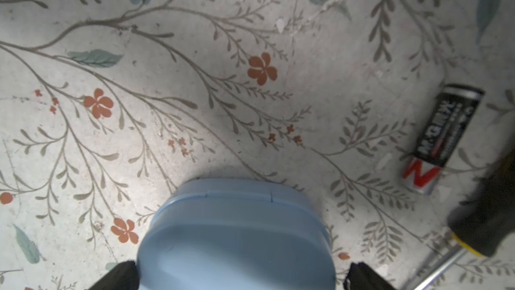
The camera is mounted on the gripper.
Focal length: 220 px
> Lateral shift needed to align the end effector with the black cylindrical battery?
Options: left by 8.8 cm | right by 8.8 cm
right by 8.8 cm
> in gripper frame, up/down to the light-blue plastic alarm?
Up by 1.0 cm.
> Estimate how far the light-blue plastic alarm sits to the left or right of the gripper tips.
Left by 0.4 cm.
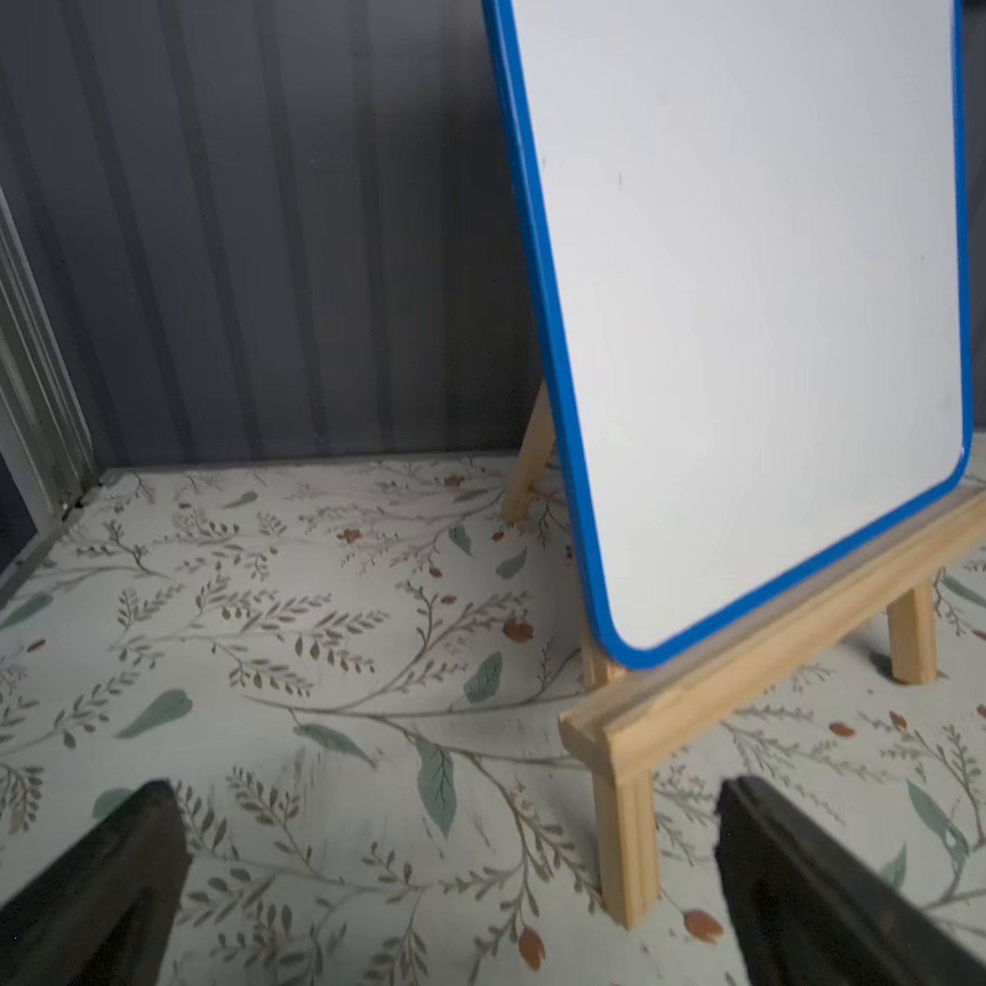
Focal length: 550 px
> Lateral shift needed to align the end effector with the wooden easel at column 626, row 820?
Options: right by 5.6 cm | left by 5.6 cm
right by 5.6 cm
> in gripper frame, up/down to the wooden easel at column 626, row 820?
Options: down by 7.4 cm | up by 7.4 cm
down by 7.4 cm
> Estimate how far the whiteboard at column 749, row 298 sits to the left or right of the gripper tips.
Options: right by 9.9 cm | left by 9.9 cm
right by 9.9 cm
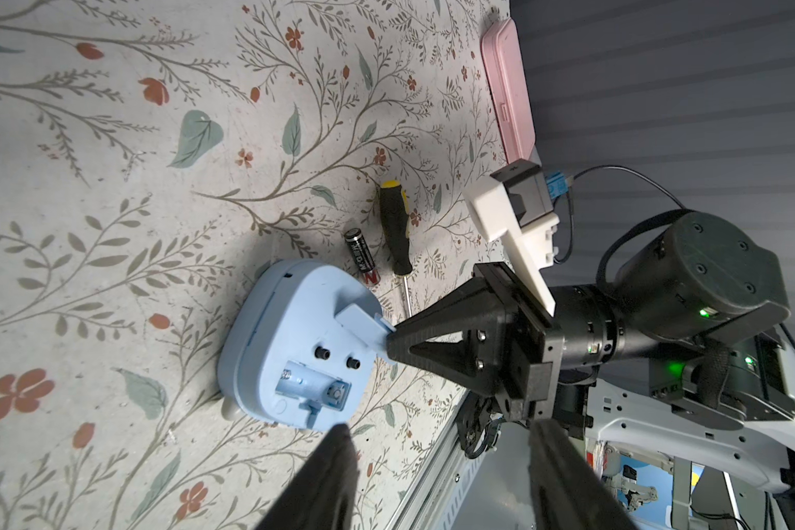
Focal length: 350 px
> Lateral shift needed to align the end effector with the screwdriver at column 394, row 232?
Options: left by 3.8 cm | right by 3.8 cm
left by 3.8 cm
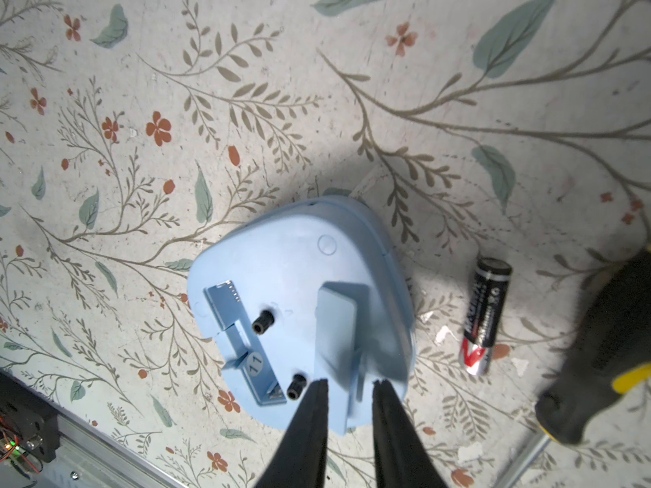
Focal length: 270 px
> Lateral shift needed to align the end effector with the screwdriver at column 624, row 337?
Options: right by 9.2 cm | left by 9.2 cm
right by 9.2 cm
